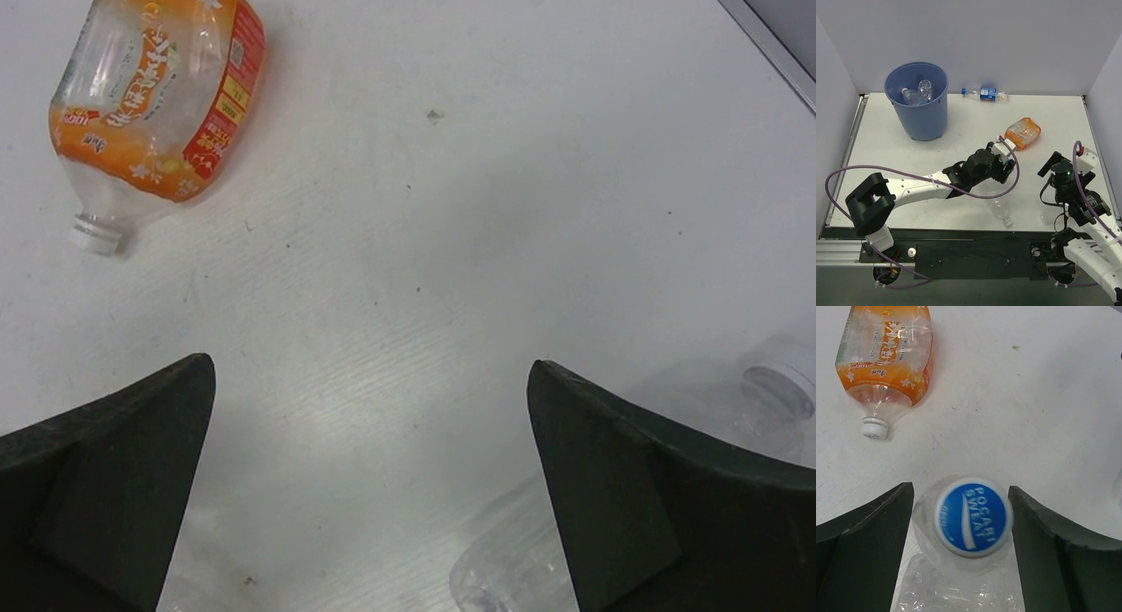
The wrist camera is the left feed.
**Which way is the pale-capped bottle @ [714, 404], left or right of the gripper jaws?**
right

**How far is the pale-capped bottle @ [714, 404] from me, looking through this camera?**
0.279 metres

